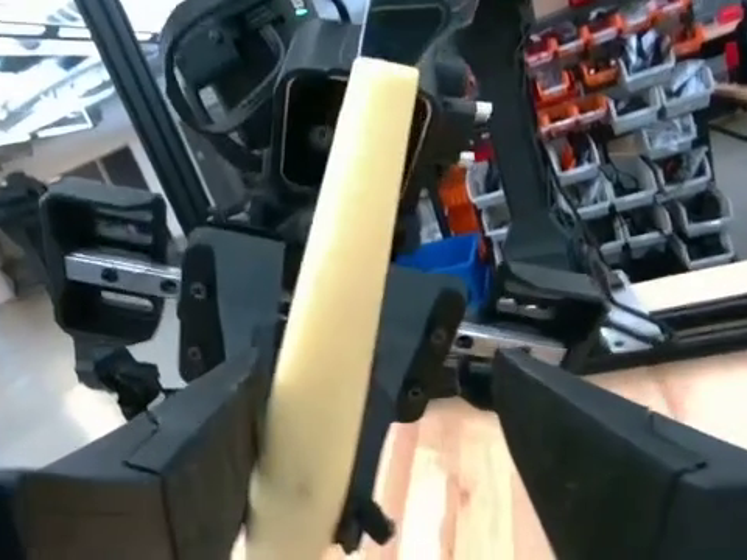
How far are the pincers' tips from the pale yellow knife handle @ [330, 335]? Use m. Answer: 0.021 m
